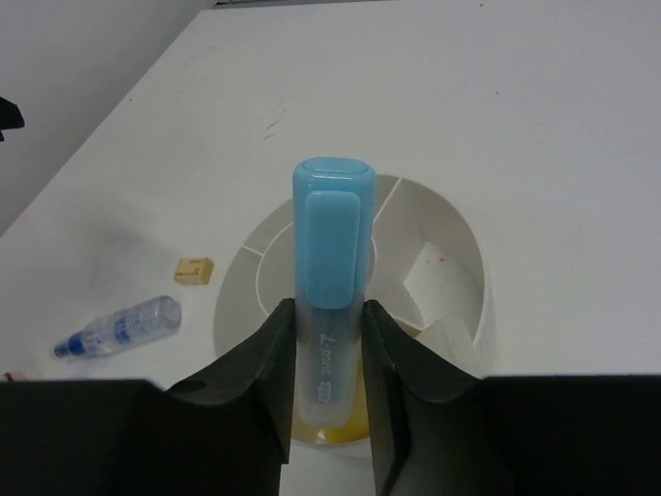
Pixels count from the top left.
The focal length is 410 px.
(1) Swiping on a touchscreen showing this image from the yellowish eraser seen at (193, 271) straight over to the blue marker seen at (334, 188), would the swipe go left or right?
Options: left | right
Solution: right
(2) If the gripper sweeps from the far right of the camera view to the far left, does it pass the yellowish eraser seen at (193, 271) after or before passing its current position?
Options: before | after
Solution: after
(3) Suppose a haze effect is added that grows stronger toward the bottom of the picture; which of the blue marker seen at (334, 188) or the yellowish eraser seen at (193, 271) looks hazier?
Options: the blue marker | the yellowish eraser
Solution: the yellowish eraser
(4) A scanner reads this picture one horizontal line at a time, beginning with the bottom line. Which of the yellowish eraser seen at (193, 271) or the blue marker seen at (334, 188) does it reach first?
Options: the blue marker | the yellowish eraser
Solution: the yellowish eraser
